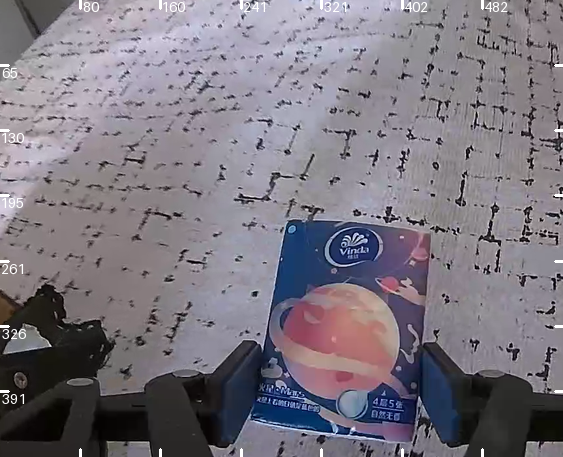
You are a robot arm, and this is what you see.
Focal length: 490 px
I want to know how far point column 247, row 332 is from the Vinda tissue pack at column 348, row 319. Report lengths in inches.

5.2

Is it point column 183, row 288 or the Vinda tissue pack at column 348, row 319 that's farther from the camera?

point column 183, row 288

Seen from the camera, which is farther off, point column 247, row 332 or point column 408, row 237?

point column 247, row 332

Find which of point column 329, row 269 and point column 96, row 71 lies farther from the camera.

point column 96, row 71

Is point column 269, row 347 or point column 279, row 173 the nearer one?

point column 269, row 347

